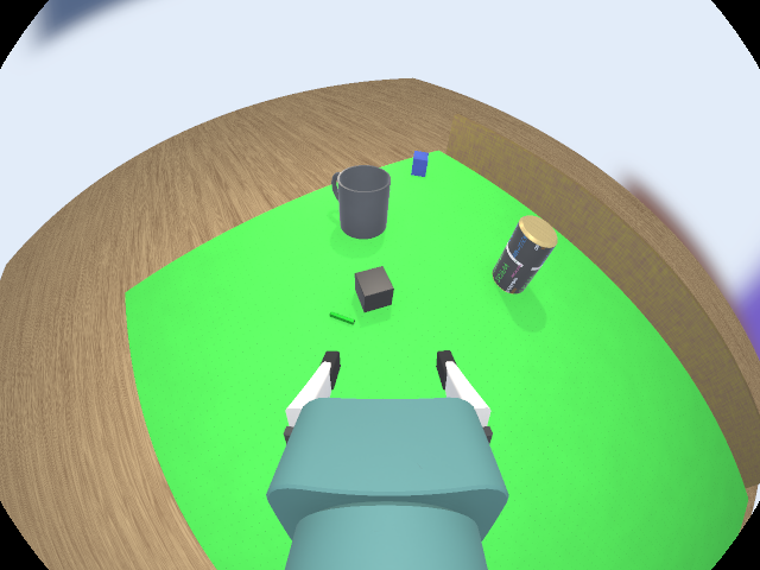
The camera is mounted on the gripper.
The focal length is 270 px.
Up or down, and how much, to bring the fingers in line with the can at [524, 254] in the wrist camera picture in cm? -> 4.6 cm up
Up or down, and how much, to bring the fingers in line with the spot at pixel [577, 489] in the wrist camera picture in cm? -> 24.3 cm down
Up or down, and how much, to bring the fingers in line with the mug at [362, 206] in the wrist camera picture in cm? -> 10.9 cm up
Find which of the spot at pixel [418, 312] and the block at [373, 289] is closer to the robot's fingertips. -> the block at [373, 289]
Is it a move to the right to line the TCP up with the can at [524, 254]? Write 1 for yes and 0 for no. -> 1
What's the fingertip-to-target distance if the target is the driver bit at [342, 317] in cm? -> approx. 20.8 cm
Does the mug at [362, 206] sit on the left-hand side of the gripper in this picture? Write 1 for yes and 0 for no. -> 1
